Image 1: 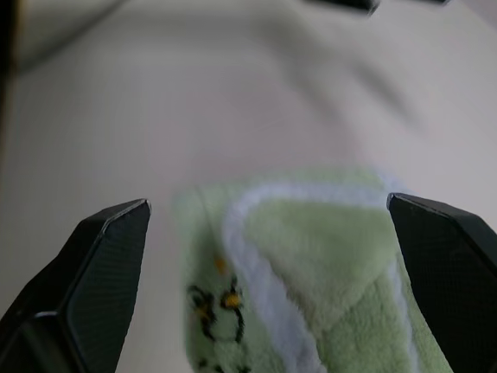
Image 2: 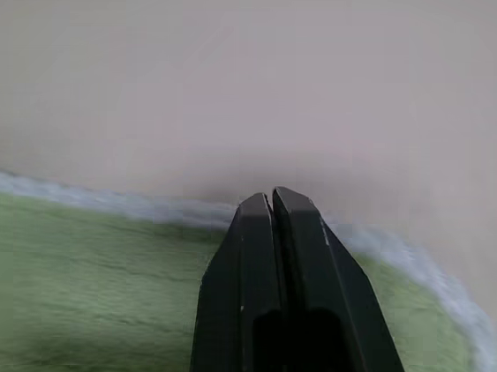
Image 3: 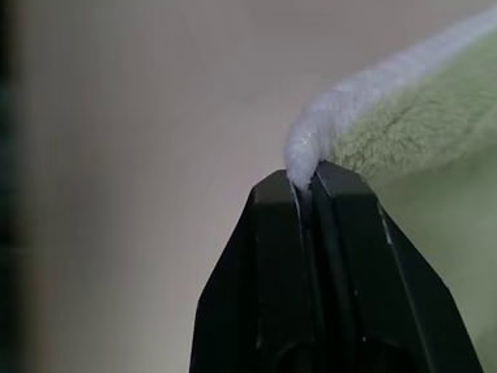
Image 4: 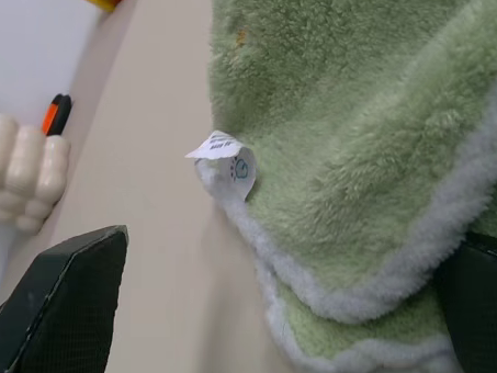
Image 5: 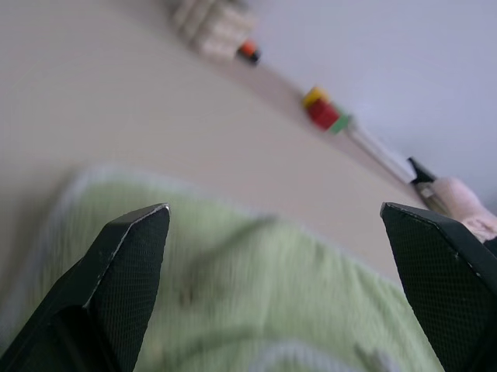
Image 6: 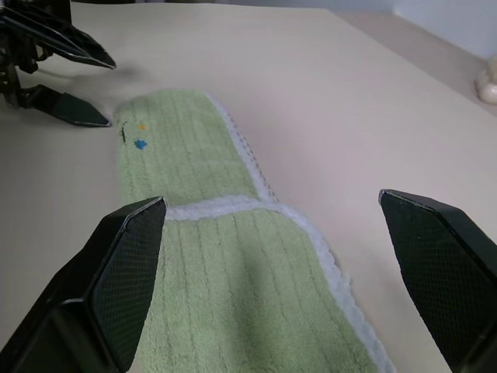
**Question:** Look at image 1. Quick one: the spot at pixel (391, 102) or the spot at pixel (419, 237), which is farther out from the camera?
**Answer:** spot at pixel (391, 102)

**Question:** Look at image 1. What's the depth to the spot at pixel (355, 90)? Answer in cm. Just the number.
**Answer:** 30.0

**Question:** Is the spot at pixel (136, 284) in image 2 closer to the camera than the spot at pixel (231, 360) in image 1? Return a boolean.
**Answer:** True

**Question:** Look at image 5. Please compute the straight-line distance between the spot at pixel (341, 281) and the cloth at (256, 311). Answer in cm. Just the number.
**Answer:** 11.7

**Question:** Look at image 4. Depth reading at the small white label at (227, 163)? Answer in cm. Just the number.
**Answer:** 12.6

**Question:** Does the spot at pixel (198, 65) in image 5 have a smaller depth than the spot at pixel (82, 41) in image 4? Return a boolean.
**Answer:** True

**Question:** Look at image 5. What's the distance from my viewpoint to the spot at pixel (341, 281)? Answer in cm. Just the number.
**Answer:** 27.2

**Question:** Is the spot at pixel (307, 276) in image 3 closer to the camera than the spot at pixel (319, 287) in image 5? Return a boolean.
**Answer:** True

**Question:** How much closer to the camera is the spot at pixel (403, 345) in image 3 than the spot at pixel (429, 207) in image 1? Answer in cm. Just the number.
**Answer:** 2.5

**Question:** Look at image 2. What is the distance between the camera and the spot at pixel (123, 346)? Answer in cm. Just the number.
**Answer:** 9.1

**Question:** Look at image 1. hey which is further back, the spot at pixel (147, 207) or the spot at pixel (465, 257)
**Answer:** spot at pixel (147, 207)

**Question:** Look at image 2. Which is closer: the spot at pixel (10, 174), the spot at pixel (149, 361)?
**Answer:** spot at pixel (149, 361)

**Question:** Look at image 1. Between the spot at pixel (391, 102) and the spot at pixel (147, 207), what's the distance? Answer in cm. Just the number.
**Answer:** 26.8

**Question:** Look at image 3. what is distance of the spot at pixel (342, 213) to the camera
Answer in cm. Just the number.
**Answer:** 7.3

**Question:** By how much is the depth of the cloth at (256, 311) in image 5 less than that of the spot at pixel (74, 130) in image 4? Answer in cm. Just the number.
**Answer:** 29.2

